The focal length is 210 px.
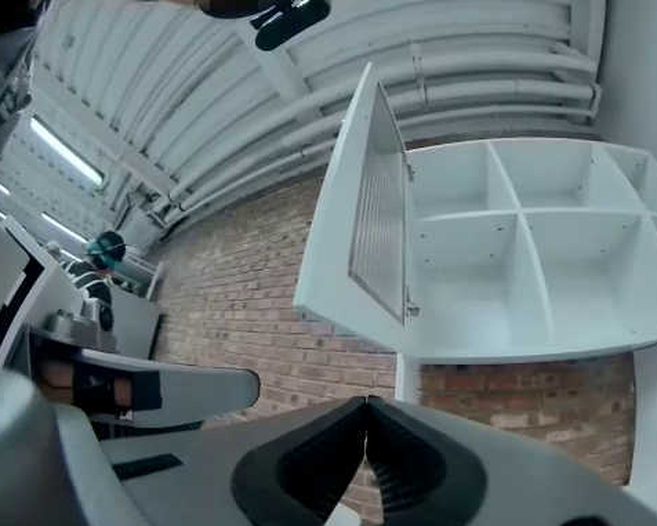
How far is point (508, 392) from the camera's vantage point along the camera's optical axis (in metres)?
0.394

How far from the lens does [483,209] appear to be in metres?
0.641

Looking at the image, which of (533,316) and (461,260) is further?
(461,260)

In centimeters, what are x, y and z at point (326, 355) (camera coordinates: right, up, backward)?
(-1.6, -35.3, -75.7)

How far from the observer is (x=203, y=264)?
5.472 ft

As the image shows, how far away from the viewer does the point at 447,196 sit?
28.62 inches

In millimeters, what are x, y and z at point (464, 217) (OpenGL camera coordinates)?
(315, 117, -428)

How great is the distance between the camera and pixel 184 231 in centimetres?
242.5

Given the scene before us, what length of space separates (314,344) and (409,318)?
0.531 m

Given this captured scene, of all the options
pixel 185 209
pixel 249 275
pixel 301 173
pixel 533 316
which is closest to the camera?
pixel 533 316

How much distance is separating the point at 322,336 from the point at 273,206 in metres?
1.055

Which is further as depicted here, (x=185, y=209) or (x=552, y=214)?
(x=185, y=209)

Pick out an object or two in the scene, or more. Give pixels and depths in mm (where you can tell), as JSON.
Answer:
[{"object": "white ribbed ceiling", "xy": [340, 73]}, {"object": "cabinet door", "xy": [377, 209], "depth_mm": 294}, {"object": "white cabinet", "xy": [548, 250], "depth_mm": 414}]

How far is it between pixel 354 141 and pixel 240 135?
145.7cm

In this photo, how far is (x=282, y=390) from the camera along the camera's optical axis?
0.776m

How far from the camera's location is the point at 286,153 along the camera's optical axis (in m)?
1.437

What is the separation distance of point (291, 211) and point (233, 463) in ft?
4.523

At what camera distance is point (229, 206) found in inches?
77.60
